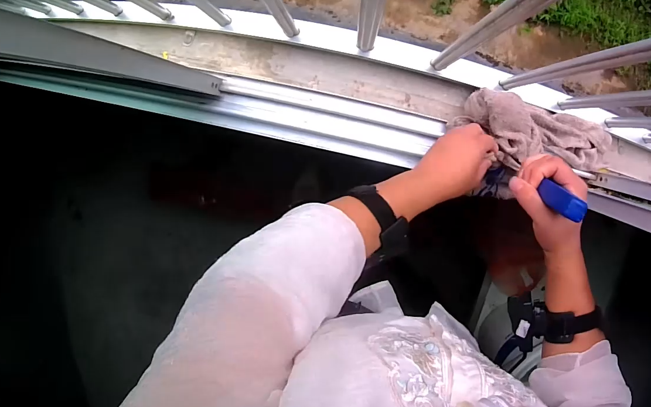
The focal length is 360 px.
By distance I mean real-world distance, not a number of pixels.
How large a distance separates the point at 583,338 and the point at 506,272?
2.871 ft

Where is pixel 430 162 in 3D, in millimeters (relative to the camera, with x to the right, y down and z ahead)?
(117, -46, 389)

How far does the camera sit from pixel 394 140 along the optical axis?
492 millimetres

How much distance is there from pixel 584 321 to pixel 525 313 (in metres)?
0.073

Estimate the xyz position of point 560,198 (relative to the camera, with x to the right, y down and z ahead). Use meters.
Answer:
(0.201, -0.001, 0.262)

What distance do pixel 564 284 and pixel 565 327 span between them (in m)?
0.047

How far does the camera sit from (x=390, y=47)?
48.5 cm

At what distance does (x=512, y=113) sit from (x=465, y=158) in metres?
0.122

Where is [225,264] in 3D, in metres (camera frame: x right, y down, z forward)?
(-0.075, 0.046, 0.260)

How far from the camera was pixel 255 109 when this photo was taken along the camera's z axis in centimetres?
49.3

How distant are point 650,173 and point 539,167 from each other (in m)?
0.477

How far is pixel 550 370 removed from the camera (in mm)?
295

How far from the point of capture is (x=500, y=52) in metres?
1.742

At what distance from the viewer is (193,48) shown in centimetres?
49.8

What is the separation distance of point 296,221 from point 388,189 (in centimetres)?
10.6

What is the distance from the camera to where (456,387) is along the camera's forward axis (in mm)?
222

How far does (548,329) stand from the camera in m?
0.314

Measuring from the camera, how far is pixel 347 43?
0.484 m
